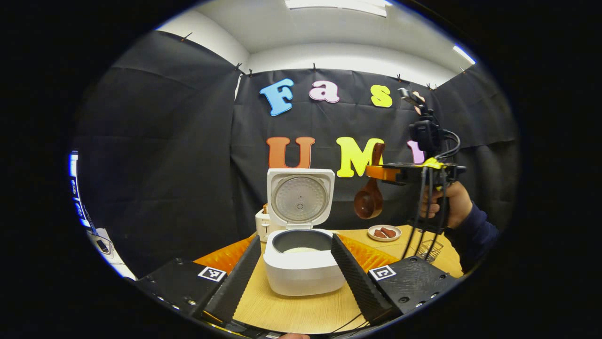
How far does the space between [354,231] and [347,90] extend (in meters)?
1.075

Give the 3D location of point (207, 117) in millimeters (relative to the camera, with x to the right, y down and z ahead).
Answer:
(-558, -373, 725)

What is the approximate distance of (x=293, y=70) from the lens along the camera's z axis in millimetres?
932

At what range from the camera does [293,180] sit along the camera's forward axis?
0.489 m

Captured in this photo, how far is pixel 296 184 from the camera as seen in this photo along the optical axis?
0.496 m

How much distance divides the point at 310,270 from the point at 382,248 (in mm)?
472

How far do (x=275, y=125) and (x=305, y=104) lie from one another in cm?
26.5

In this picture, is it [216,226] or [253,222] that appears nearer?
[216,226]

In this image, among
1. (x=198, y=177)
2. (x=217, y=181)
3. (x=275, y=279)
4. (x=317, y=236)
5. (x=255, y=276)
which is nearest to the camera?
(x=275, y=279)

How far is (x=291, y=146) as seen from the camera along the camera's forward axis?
940 millimetres

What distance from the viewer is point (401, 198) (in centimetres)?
83.9

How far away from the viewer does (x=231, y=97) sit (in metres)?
0.869

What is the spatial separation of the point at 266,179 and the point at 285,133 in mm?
363

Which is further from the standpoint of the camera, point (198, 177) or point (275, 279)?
point (198, 177)

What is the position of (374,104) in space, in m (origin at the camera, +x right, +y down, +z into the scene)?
(0.535, -0.543, 0.882)

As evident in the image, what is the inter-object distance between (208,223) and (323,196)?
0.722m

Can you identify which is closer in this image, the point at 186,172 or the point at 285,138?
the point at 186,172

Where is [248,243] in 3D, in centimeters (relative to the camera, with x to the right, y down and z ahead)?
(-5.0, 7.8, 12.4)

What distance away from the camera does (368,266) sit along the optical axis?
7.7cm

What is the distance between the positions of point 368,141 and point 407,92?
2.502ft

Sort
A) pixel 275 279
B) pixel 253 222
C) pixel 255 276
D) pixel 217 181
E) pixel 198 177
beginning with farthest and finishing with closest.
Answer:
pixel 253 222, pixel 217 181, pixel 198 177, pixel 255 276, pixel 275 279

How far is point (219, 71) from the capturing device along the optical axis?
0.708 metres

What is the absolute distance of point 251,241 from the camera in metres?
0.126
